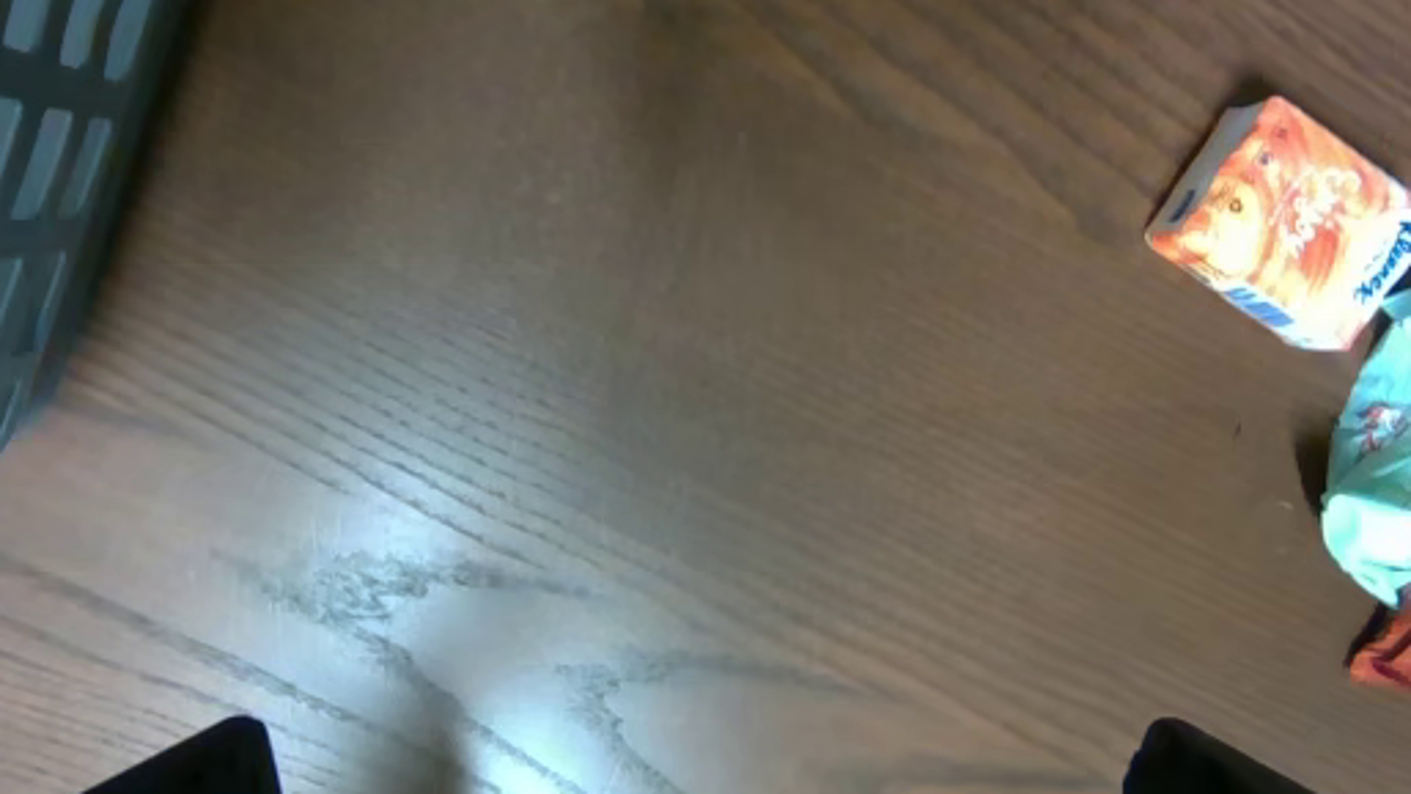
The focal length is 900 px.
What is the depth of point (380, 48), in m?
0.27
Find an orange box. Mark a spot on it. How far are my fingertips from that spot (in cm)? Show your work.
Where the fingertips would meet: at (688, 768), depth ≈ 9.5 cm
Orange box: at (1291, 226), depth ≈ 28.3 cm
Ahead = object depth - fingertip depth = 28.3 - 9.5 = 18.8 cm
Right of the fingertips ≈ 19.1 cm
Down from the fingertips ≈ -10.6 cm
Total distance = √(ahead² + right² + down²) = √(18.8² + 19.1² + (-10.6)²) = 28.8 cm
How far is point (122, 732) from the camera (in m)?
0.31
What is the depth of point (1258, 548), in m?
0.34
